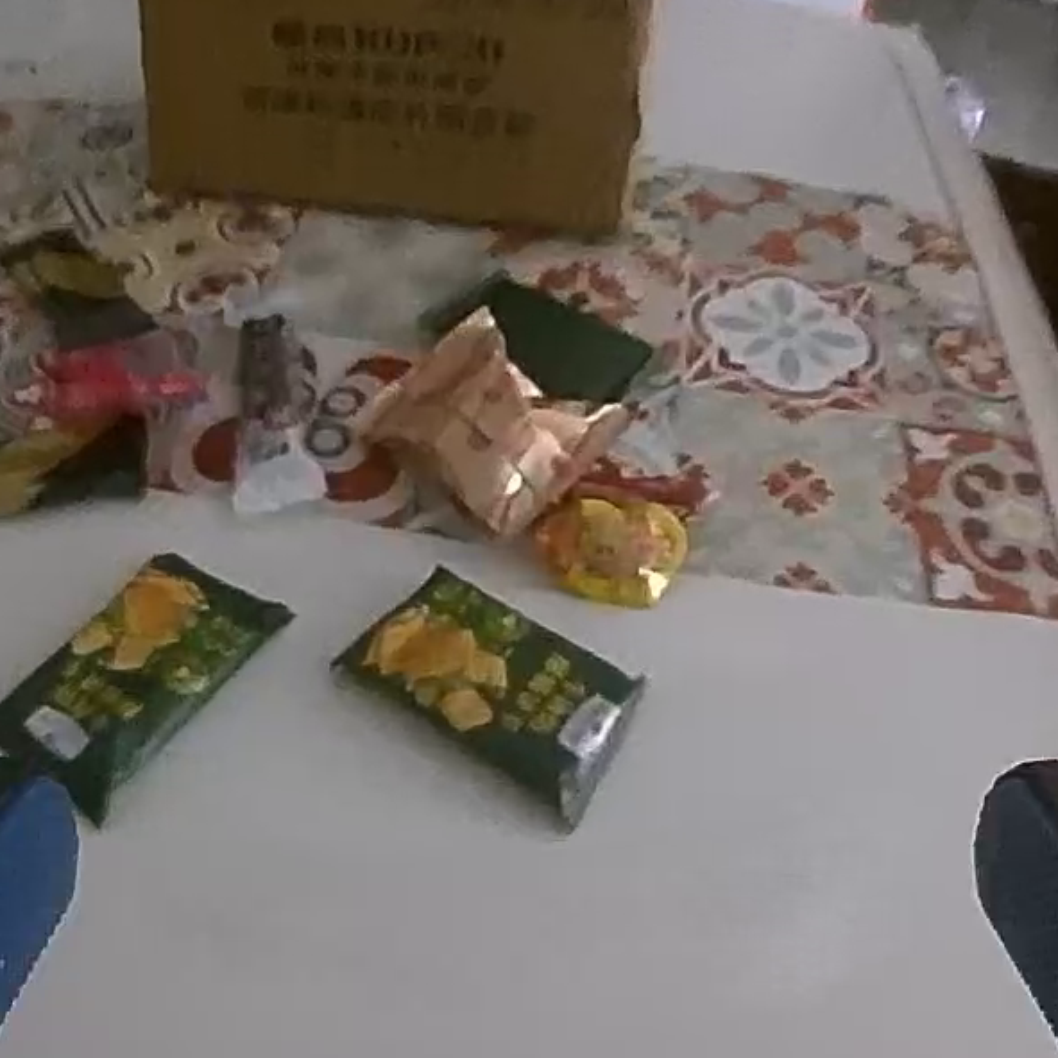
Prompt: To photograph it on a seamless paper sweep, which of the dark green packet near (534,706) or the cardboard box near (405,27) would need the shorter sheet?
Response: The dark green packet.

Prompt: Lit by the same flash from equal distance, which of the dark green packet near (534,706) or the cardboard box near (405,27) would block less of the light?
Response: The dark green packet.

